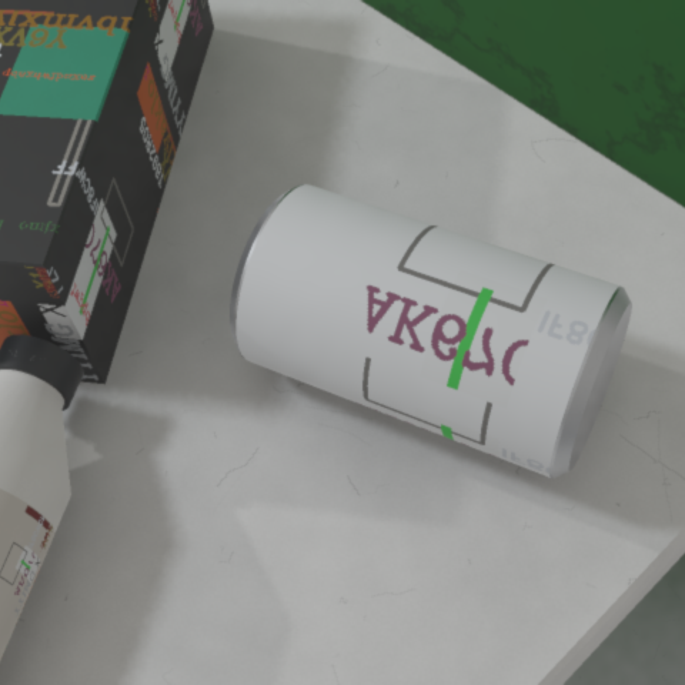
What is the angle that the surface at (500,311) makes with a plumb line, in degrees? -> 80 deg
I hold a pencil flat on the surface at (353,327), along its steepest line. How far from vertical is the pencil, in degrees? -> 46 deg
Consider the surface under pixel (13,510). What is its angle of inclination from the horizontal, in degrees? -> 53 deg
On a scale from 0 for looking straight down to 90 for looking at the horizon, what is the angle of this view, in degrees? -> 32 deg
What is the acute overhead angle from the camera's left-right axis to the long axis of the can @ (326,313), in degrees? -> 26 deg
